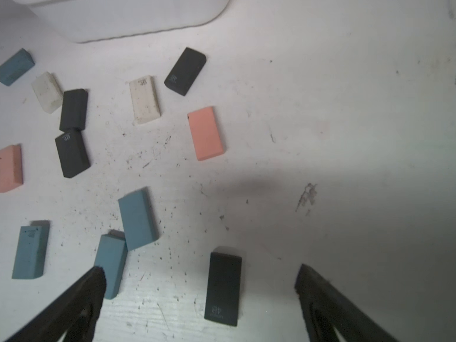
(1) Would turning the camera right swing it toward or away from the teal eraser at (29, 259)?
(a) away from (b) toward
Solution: (a) away from
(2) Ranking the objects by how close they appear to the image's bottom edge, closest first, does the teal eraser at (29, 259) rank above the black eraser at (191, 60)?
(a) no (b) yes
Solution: (b) yes
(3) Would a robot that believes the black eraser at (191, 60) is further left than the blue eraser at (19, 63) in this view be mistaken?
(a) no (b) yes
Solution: (b) yes
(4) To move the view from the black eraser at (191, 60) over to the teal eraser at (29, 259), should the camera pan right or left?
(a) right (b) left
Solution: (b) left
